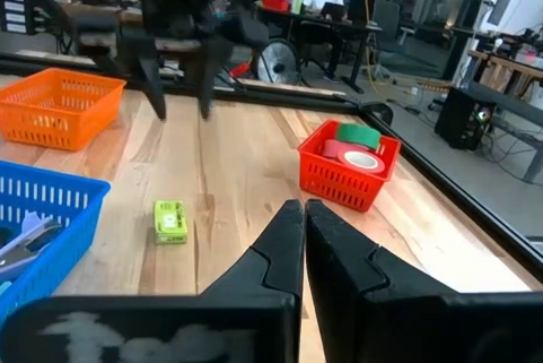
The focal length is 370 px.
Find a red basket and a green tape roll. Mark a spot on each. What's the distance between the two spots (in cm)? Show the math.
Red basket: pixel (331, 181), depth ≈ 46.0 cm
Green tape roll: pixel (357, 135), depth ≈ 52.6 cm
Difference across the image ≈ 7.8 cm
Depth difference = 52.6 − 46.0 = 6.6 cm
Distance = √(difference across the image² + depth difference²) = √(7.8² + 6.6²) = 10.2 cm
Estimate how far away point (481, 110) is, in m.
3.090
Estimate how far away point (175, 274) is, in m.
0.312
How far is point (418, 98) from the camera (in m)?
4.172
